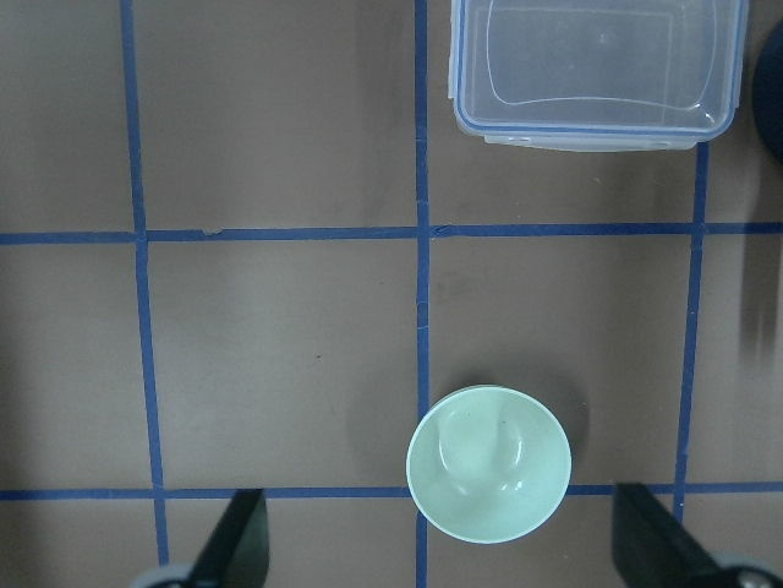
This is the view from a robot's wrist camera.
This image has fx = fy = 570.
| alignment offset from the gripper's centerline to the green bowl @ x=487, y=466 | 7.2 cm right, then 13.7 cm down |
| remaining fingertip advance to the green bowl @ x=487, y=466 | 34.5 cm |
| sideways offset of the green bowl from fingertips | 7.2 cm right |
